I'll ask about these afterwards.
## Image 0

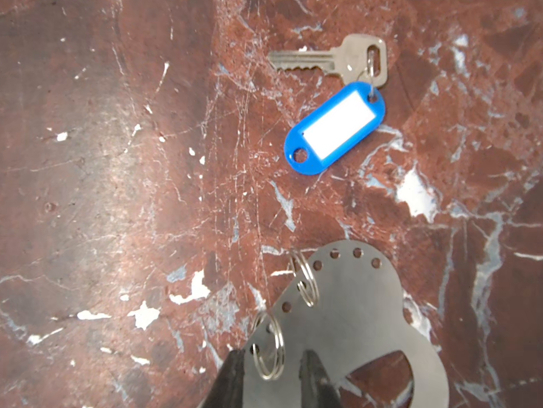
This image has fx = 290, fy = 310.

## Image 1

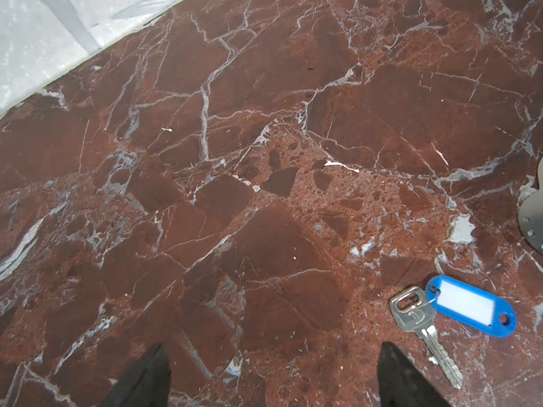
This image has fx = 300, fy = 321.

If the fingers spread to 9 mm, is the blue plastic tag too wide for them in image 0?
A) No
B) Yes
B)
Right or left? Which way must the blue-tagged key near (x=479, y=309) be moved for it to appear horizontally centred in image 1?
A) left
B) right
A)
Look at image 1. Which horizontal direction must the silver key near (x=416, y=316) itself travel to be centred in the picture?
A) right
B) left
B)
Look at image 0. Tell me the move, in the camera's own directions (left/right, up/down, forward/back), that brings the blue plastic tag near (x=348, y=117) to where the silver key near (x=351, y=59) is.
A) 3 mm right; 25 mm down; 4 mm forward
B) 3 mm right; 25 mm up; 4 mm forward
B)
